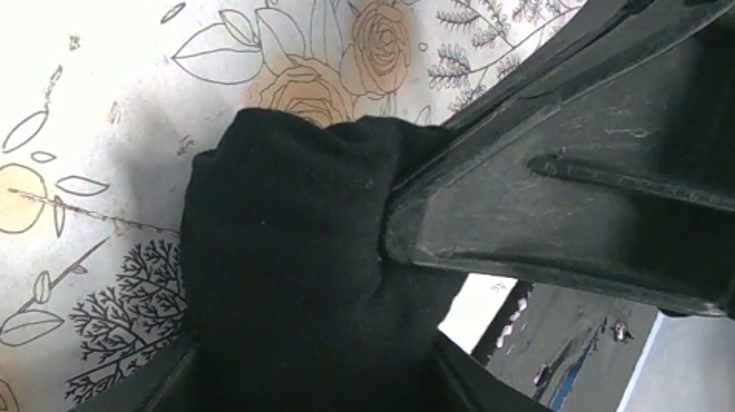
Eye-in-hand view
Check whether the black cloth at (312,317) sits less than 5 cm away from the jaw tips.
[A] Yes
[B] No
[A]
